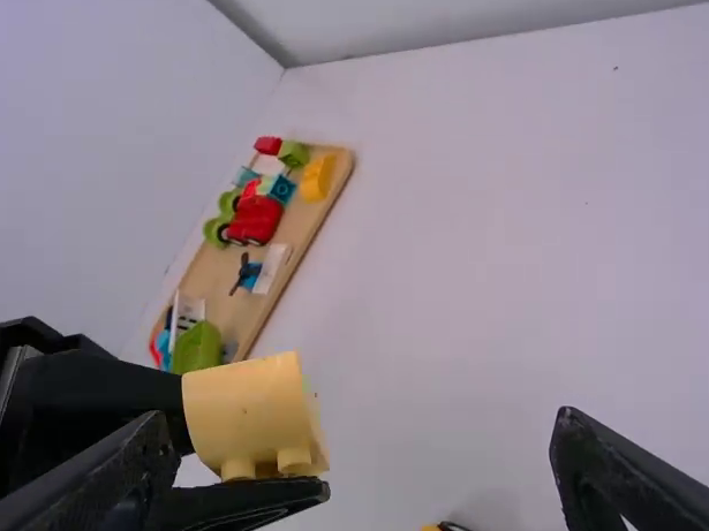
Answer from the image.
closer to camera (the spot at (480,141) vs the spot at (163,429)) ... The spot at (163,429).
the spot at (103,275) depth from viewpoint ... 28.6 inches.
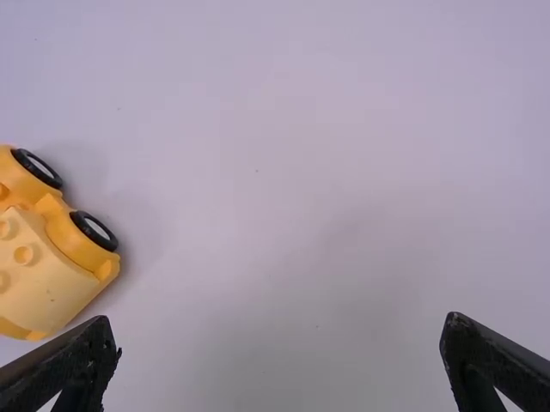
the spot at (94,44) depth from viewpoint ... 8.2 inches.
